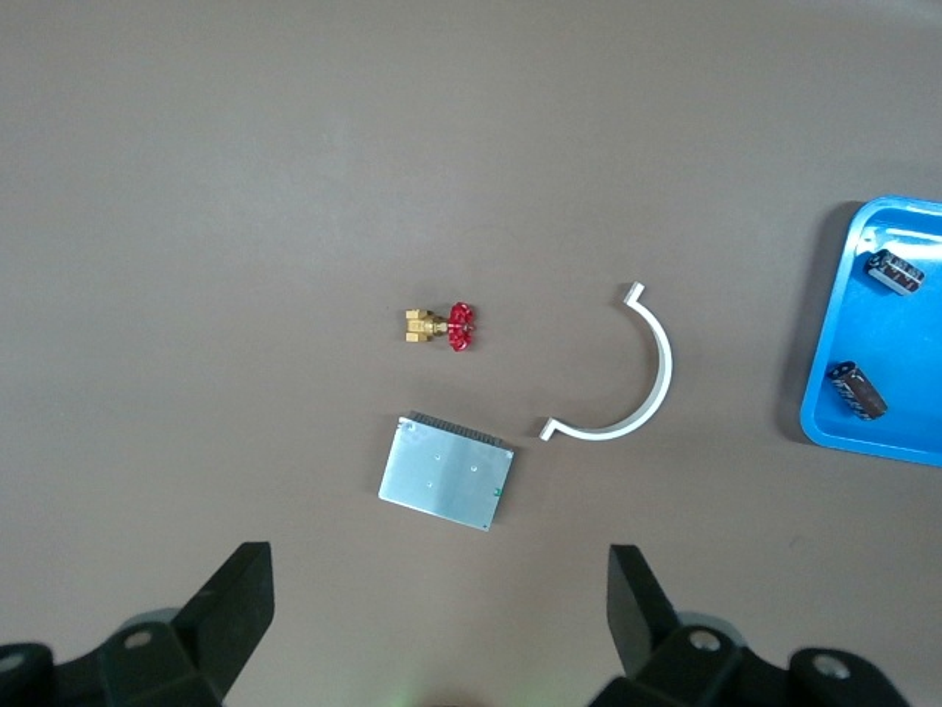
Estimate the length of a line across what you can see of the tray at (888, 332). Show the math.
Actual span ≈ 26.1 cm
Edges: (871, 202), (871, 454)
Apparent span = 454 − 202 = 252 px
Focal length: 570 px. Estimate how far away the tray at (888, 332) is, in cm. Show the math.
Depth = focal length × actual span / apparent span = 570 × 26.1 / 252 = 59.0 cm
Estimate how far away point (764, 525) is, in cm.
65.2
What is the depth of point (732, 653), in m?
0.101
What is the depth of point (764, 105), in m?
0.583
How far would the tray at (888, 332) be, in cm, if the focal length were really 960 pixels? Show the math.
Depth = focal length × actual span / apparent span = 960 × 26.1 / 252 = 99.4 cm
